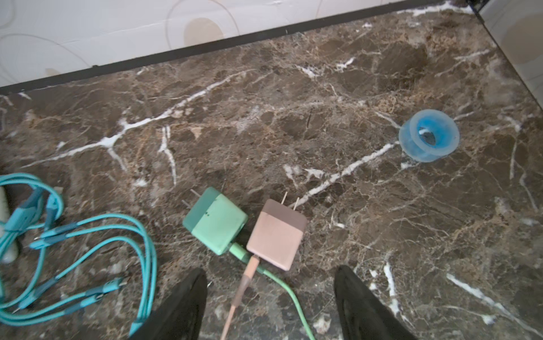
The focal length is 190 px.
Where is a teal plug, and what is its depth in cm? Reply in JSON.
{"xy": [215, 220], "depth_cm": 17.1}
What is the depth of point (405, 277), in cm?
17.7
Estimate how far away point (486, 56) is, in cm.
24.0
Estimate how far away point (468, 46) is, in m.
0.245
